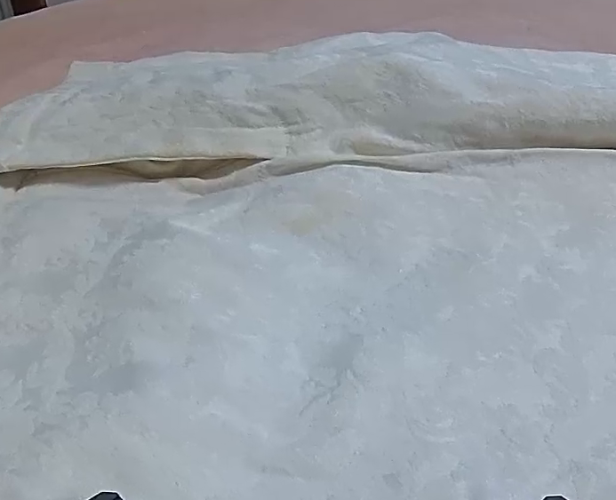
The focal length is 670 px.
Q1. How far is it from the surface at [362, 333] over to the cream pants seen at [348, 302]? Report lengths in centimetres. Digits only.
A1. 1.6

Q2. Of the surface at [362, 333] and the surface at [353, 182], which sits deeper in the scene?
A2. surface at [353, 182]

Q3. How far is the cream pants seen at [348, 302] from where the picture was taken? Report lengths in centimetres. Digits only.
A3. 22.2

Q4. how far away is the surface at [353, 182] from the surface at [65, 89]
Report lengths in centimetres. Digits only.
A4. 18.6

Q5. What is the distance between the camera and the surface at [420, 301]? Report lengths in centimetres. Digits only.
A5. 21.9

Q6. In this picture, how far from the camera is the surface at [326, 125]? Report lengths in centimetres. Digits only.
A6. 30.4

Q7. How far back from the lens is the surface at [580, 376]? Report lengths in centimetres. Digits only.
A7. 18.6

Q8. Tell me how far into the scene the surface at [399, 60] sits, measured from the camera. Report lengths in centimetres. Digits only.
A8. 30.9

